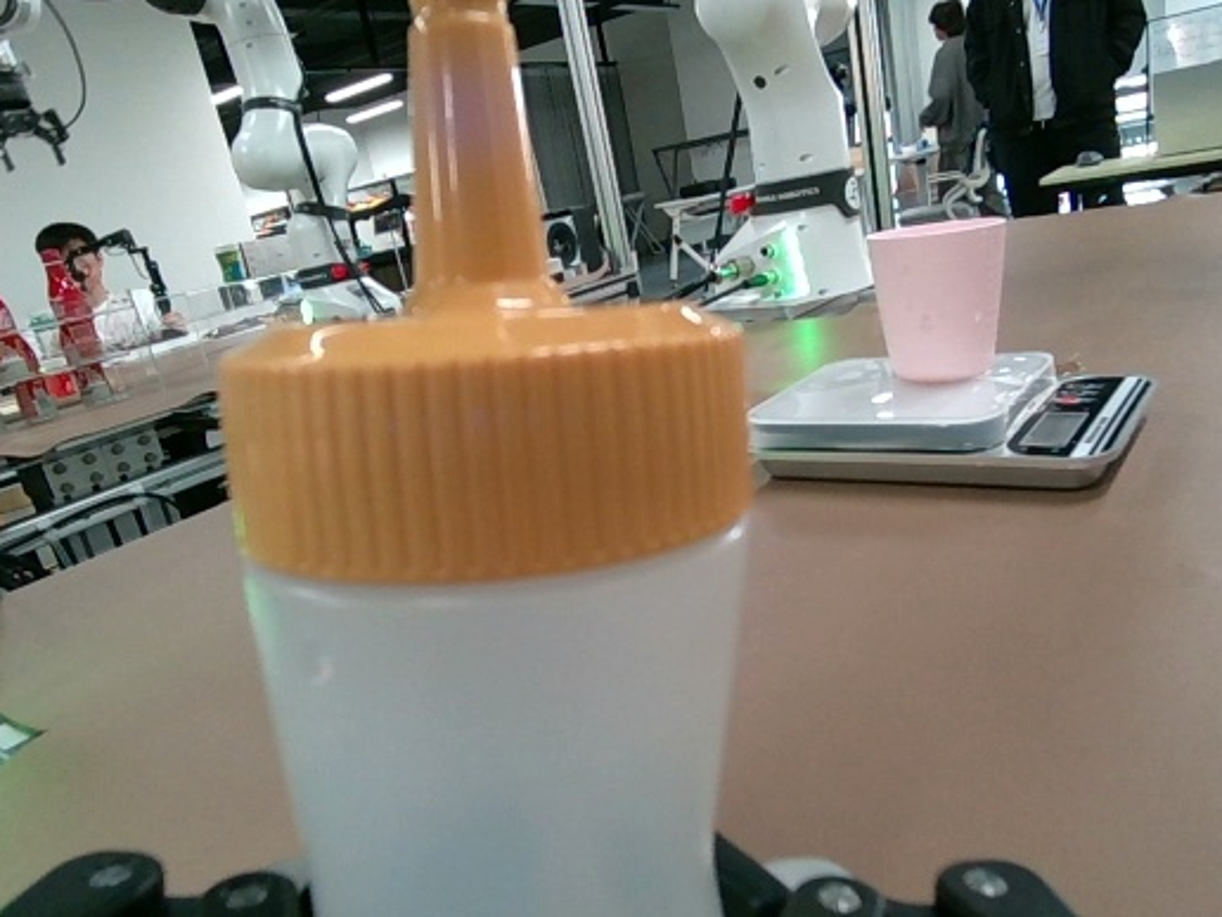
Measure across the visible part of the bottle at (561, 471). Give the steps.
Real size ≈ 5.3 cm
Edge pixels: (230, 471), (749, 471)
Apparent size = 749 − 230 = 519 px
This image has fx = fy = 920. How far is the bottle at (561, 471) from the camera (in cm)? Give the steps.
Depth = focal length × real size ÷ apparent size = 920 × 5.3 ÷ 519 = 9.4 cm
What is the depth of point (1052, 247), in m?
1.193
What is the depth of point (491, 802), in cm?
9.1
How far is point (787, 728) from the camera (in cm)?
29.8
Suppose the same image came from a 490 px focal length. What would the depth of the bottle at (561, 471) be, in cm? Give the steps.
Depth = focal length × real size ÷ apparent size = 490 × 5.3 ÷ 519 = 5.0 cm
